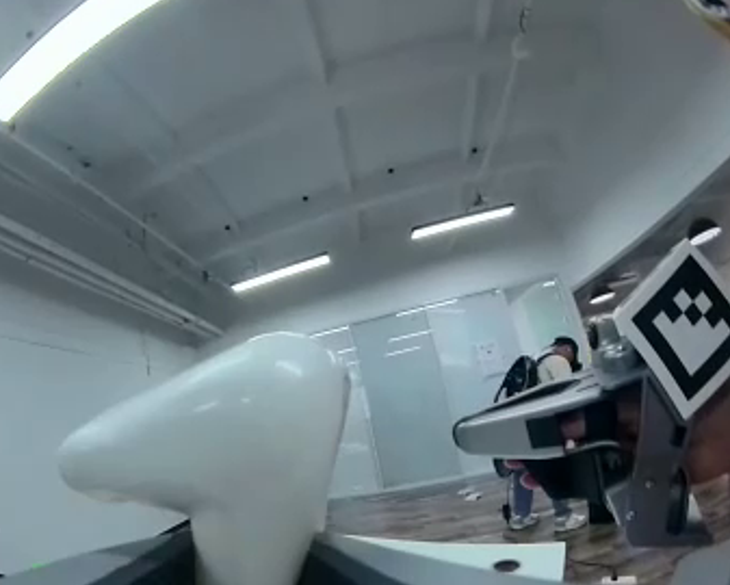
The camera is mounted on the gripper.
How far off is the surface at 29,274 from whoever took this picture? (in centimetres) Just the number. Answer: 197.9
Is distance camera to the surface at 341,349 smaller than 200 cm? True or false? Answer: False
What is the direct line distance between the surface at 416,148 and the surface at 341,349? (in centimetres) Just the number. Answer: 287.6
